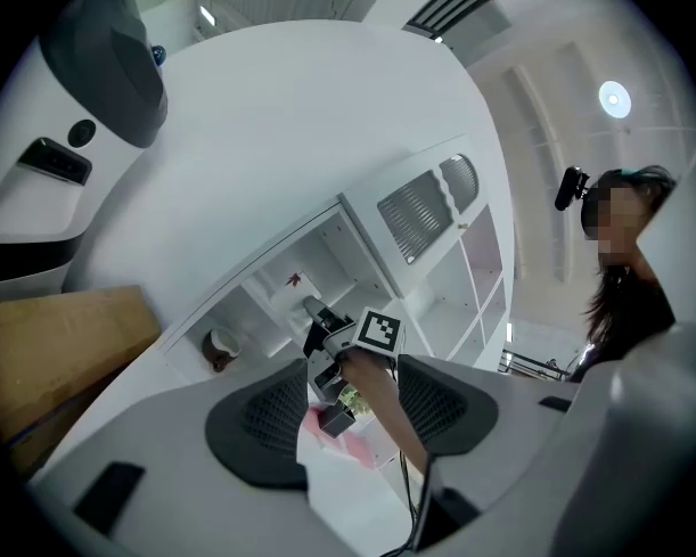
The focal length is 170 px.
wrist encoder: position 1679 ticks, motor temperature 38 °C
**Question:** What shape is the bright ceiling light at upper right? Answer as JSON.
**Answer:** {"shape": "round"}

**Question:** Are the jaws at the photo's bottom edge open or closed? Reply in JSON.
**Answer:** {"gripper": "open"}

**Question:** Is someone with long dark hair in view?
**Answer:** Yes, on the right.

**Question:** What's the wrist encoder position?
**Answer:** The wrist encoder position is 1679 ticks.

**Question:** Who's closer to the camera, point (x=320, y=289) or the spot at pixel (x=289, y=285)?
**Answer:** spot at pixel (x=289, y=285)

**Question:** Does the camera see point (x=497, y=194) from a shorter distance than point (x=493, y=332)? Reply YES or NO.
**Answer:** NO.

